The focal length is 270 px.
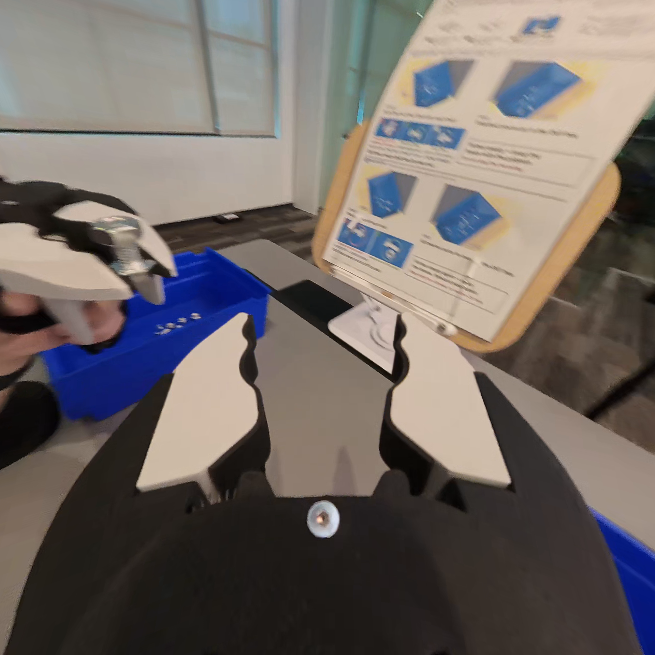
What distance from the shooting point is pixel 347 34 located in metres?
2.686

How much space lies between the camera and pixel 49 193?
17.1 centimetres

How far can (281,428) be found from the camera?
37.7 cm

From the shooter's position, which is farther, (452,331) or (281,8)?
(281,8)

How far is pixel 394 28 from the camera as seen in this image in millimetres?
3527

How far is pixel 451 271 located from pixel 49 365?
19.97 inches

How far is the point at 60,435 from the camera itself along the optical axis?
343mm

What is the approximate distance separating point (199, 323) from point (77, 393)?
15.1 centimetres

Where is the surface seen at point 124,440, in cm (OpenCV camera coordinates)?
(-5.1, 2.8, 6.8)

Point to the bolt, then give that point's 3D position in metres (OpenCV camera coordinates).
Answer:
(118, 241), at (-0.092, -0.038, 0.121)

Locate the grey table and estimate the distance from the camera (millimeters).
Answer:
[311, 407], 407 millimeters

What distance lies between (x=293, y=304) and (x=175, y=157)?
2.688 meters

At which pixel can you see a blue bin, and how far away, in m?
[212, 283], 0.593 m

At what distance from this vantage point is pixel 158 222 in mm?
2601

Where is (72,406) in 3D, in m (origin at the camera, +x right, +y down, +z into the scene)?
(-0.296, 0.092, 0.320)

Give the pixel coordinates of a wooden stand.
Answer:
(592, 213)

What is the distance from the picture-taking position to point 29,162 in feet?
6.159

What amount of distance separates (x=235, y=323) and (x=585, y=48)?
1.454 ft

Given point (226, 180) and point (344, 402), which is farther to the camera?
point (226, 180)

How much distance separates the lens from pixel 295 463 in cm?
34.4

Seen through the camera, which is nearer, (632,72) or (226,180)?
(632,72)
